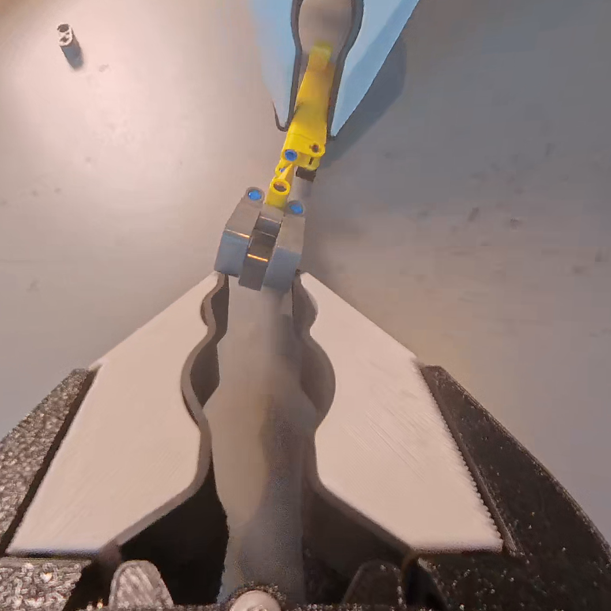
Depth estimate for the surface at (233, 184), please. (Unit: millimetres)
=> 198 mm
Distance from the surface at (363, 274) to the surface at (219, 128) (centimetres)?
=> 9.5 cm
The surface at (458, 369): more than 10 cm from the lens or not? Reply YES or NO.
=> YES
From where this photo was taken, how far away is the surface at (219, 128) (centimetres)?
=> 21.0 cm
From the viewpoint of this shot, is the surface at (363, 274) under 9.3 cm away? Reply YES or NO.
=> NO
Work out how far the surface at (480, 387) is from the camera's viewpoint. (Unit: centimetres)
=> 16.5 cm
